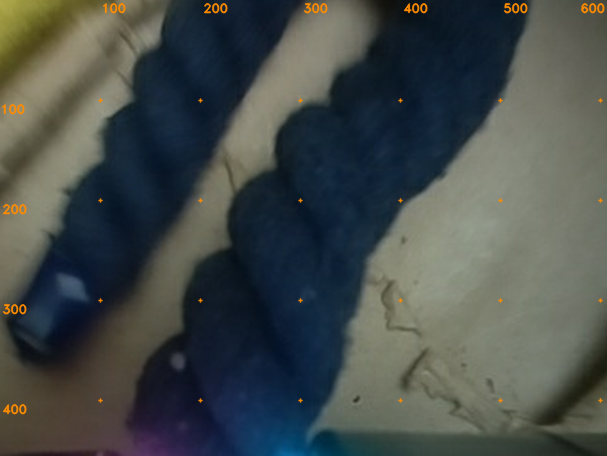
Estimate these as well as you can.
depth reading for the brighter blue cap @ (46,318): 8.7cm
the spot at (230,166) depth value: 10.4cm
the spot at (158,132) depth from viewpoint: 9.2cm
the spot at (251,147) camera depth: 10.4cm
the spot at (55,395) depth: 9.4cm
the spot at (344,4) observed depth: 10.8cm
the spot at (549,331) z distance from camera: 11.3cm
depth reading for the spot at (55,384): 9.5cm
